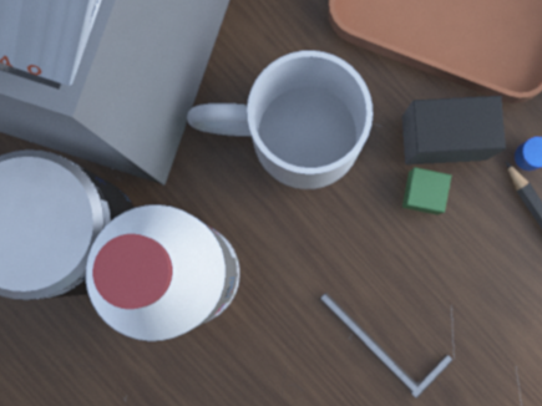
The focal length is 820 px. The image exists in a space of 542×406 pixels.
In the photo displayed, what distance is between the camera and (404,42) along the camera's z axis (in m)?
0.53

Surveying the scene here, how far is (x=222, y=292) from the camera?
0.41 m

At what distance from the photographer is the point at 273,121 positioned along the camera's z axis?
52.1 cm

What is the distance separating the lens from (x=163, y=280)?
33.0cm

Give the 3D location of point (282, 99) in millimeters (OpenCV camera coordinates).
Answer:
(7, -66, 522)

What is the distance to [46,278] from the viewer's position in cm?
40.9

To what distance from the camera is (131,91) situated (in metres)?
0.37

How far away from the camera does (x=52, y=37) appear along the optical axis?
286 millimetres

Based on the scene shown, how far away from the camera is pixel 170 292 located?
1.160 ft

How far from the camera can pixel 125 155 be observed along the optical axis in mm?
399
